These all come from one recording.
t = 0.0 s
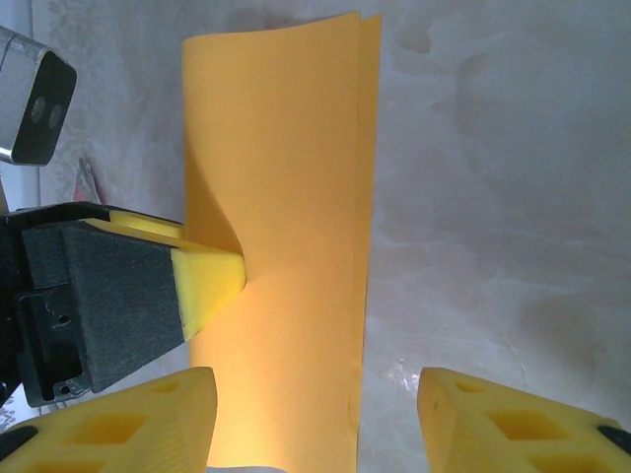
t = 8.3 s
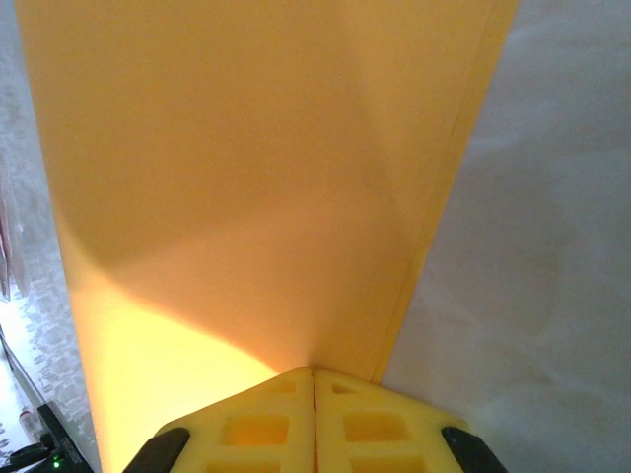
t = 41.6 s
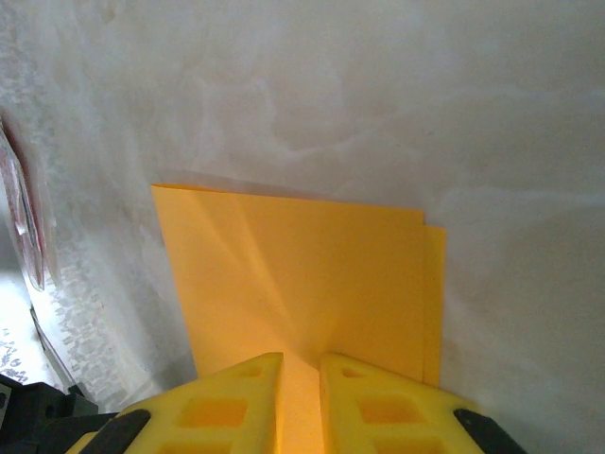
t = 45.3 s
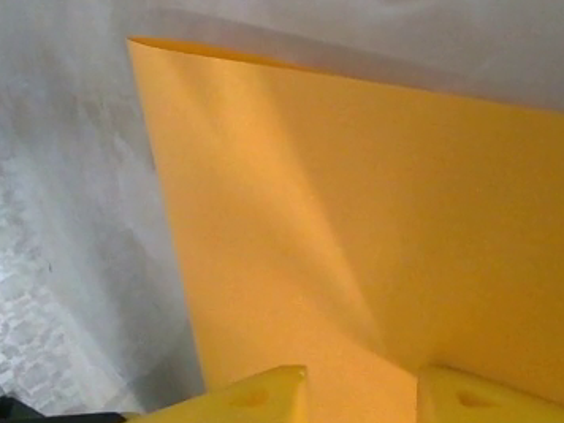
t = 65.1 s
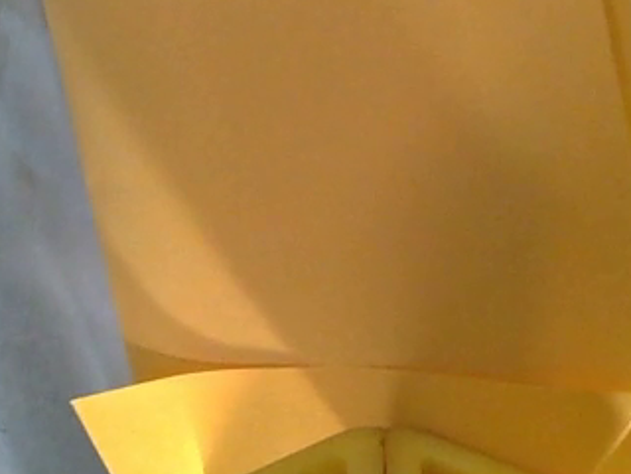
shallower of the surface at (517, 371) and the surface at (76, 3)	The surface at (517, 371).
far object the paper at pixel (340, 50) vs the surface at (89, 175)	The surface at (89, 175).
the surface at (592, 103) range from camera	6.6 centimetres.
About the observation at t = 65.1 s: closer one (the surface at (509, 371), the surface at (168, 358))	The surface at (509, 371).
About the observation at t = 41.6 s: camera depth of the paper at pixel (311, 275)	8.6 centimetres.
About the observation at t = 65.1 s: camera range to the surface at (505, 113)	7.3 centimetres.
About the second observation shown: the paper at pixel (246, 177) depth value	8.5 centimetres.
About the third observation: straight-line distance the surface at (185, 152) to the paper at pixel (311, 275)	5.7 centimetres.
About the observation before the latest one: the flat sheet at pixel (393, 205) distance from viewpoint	8.1 centimetres.
